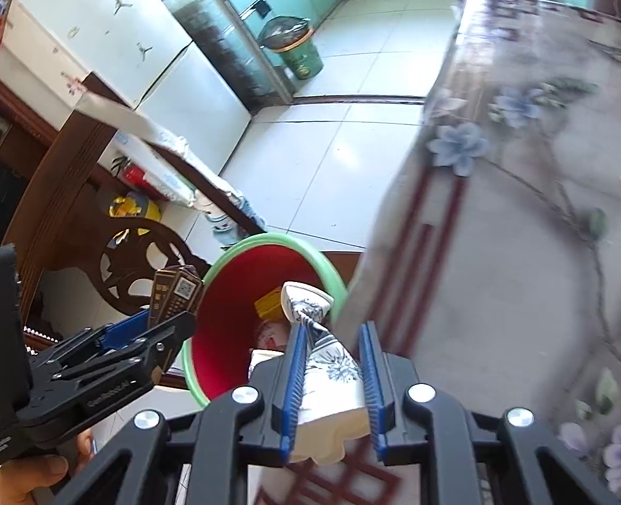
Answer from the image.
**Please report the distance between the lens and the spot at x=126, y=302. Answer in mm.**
472 mm from the camera.

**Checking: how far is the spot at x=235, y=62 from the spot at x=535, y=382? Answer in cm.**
185.4 cm

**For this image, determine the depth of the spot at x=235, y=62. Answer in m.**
Close to 1.533 m.

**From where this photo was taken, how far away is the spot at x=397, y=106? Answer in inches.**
About 52.9 in from the camera.

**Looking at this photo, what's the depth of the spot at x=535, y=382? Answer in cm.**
17.4 cm from the camera.

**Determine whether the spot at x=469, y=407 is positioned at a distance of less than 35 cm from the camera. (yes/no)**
Yes

